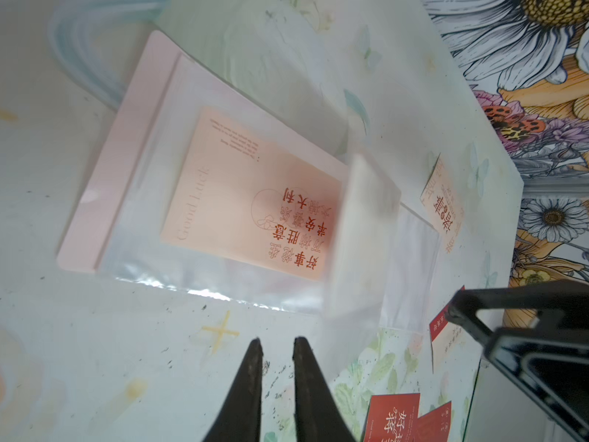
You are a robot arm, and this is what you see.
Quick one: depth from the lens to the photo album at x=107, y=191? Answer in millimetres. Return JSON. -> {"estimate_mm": 141}
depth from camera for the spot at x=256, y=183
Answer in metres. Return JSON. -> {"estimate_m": 0.202}
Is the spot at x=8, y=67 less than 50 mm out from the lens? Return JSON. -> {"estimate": false}
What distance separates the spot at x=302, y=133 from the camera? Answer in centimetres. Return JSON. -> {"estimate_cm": 23.1}
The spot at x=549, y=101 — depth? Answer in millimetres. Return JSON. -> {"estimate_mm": 463}
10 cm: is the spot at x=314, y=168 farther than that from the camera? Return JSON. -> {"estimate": true}
